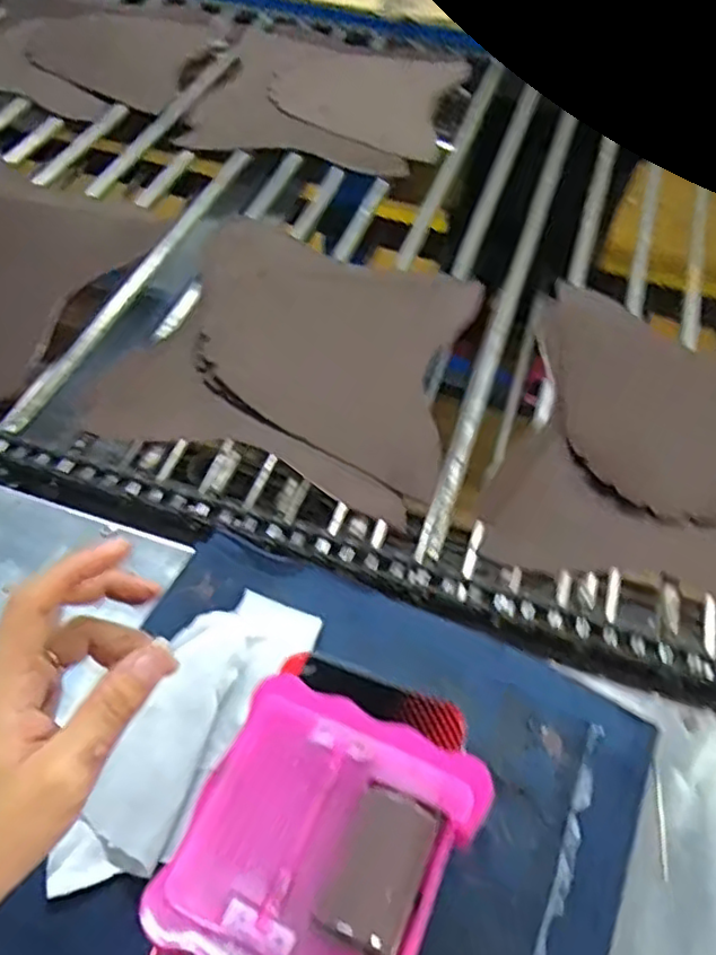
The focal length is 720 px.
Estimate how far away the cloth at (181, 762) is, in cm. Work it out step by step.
Opposite edges: (270, 599), (63, 896)
Actual size: about 20.5 cm
Size in pixels = sqrt((270 - 63)^2 + (896 - 599)^2) = 362 px
Depth = focal length * actual size / size in pixels = 720 * 20.5 / 362 = 40.8 cm
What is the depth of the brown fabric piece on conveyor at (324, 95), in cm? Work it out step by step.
Opposite edges: (191, 114), (437, 146)
Actual size: about 30.8 cm
Size in pixels = sqrt((437 - 191)^2 + (146 - 114)^2) = 248 px
Depth = focal length * actual size / size in pixels = 720 * 30.8 / 248 = 89.4 cm
